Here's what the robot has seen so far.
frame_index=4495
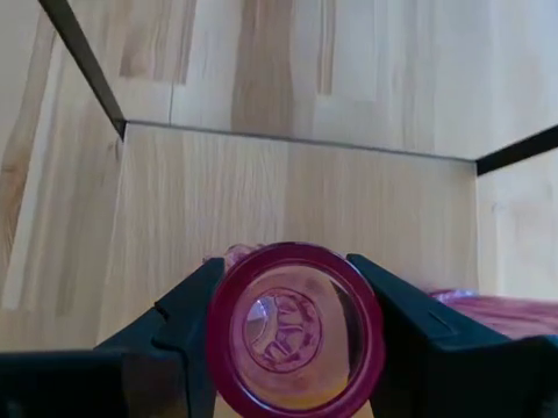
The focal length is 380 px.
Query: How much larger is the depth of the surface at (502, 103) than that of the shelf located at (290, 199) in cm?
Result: 9.1 centimetres.
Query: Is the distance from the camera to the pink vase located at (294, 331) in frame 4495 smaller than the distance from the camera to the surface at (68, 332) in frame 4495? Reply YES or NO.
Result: YES.
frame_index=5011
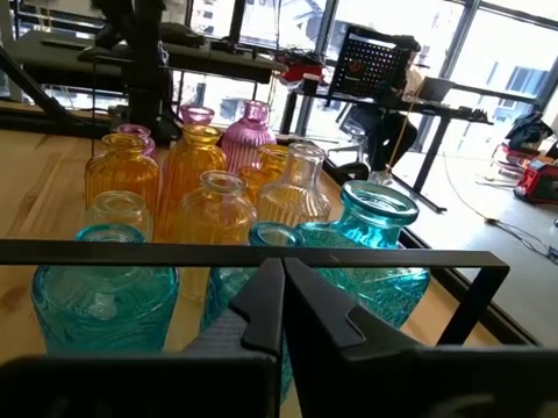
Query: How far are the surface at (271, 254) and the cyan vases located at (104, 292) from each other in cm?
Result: 9.3 centimetres.
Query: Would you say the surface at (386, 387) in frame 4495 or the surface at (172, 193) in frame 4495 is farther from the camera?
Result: The surface at (172, 193) in frame 4495.
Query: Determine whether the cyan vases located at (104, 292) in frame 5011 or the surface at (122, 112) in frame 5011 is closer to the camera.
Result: The cyan vases located at (104, 292) in frame 5011.
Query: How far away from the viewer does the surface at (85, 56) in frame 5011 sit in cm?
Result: 97.4 centimetres.
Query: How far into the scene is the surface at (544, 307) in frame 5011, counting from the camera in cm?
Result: 223.6 centimetres.
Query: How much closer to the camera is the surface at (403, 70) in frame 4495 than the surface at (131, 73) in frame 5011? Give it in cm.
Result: 35.9 centimetres.
